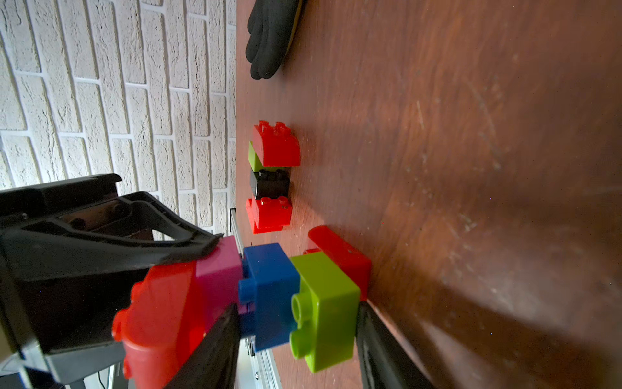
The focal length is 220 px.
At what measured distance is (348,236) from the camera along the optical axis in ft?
0.40

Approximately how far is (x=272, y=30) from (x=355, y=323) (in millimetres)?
188

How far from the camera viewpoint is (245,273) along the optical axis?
0.11 metres

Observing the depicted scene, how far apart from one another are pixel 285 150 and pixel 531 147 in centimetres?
14.4

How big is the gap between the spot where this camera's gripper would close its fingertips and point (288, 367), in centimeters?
17.9

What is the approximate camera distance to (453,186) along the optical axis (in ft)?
0.22

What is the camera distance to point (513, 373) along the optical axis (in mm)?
57

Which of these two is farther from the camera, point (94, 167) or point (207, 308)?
point (94, 167)

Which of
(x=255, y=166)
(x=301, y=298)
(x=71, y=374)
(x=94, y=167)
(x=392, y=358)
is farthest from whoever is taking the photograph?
(x=94, y=167)

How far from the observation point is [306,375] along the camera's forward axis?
0.594 ft

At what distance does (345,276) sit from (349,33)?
10.9 cm

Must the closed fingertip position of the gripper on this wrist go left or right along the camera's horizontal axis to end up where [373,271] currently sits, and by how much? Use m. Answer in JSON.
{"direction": "right", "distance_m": 0.034}

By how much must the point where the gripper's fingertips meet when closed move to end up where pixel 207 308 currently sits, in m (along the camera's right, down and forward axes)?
(-0.043, 0.000, 0.005)

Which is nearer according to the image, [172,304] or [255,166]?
[172,304]

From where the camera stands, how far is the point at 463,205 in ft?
0.21

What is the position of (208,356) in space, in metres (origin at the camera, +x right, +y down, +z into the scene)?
(-0.028, 0.047, 0.067)

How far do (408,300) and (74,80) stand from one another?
2.329 ft

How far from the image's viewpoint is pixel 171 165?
59.9cm

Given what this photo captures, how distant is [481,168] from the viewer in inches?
2.37

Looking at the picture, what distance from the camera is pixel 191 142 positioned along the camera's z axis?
0.60 metres

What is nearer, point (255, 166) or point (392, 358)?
point (392, 358)

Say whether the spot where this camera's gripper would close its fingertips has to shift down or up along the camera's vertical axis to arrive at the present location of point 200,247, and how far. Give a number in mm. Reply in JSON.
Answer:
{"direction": "up", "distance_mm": 23}

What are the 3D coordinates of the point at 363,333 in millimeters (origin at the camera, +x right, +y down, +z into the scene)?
(25, 52, 85)

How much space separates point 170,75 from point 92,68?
0.15 m

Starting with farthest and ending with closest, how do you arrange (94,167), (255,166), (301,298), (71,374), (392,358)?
(94,167) > (255,166) > (71,374) > (301,298) > (392,358)

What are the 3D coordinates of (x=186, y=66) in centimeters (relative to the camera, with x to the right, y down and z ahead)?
(-28.2, -28.8, 54.3)

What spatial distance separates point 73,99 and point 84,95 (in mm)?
22
